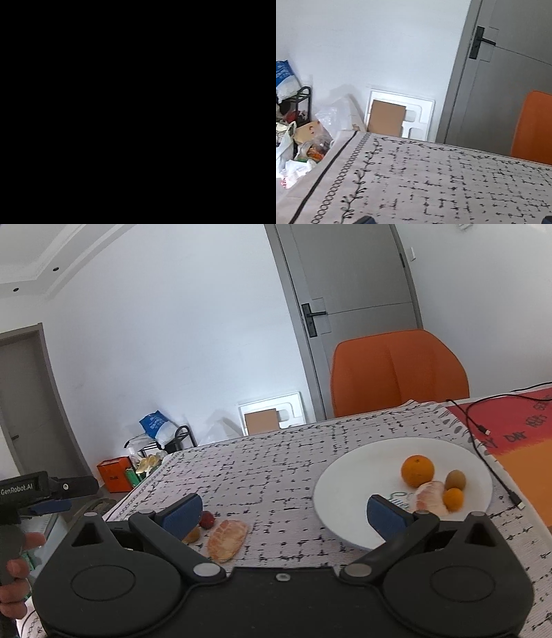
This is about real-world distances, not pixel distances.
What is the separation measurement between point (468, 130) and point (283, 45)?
1621 mm

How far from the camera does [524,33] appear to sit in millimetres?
1610

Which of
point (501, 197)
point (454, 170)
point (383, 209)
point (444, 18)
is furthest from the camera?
point (444, 18)

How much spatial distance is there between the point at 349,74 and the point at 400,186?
1.531 meters

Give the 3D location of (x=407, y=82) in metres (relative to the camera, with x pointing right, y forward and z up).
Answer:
(-0.047, 1.783, 0.213)

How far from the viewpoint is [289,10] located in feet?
5.497

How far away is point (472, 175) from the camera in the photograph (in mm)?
461

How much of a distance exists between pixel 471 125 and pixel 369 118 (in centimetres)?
75.4

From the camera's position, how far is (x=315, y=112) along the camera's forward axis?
188.9 centimetres

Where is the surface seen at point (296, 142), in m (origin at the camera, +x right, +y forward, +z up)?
(-0.830, 1.608, -0.177)

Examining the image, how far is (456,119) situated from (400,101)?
425mm

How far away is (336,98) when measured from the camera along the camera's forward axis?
185.4cm

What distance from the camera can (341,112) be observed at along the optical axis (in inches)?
64.72

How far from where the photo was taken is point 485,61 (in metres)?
1.692

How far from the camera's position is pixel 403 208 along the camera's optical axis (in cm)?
33.5

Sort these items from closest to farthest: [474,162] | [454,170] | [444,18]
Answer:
[454,170], [474,162], [444,18]

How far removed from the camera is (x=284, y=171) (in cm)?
147.5

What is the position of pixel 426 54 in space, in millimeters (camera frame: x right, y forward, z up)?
(75, 1721, 404)

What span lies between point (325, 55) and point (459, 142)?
3.983ft

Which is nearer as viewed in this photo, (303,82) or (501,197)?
(501,197)

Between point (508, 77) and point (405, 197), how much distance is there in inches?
61.21

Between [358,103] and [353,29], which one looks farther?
[358,103]
